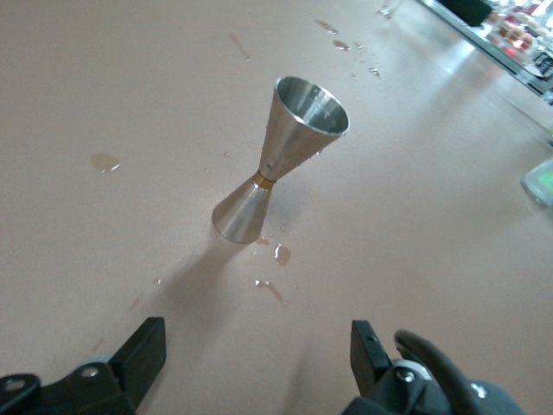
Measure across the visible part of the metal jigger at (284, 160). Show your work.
Real span ≈ 12.5 cm
Endpoints: (244, 243), (321, 87)
Span in pixels = √((321 - 244)² + (243 - 87)²) = 174 px
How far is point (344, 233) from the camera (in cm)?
31.7
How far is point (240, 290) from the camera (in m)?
0.230
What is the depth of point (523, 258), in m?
0.464
